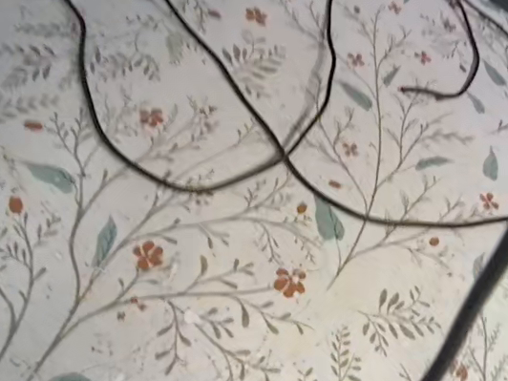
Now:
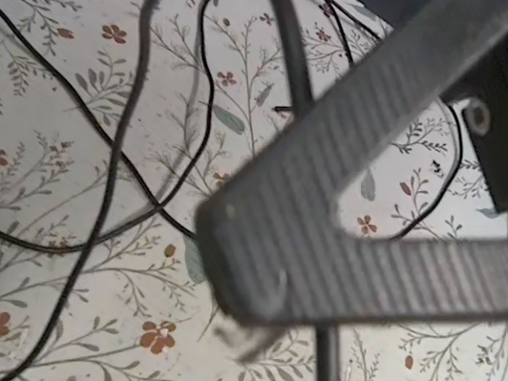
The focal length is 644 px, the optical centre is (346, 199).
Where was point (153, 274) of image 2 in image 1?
[286, 227]
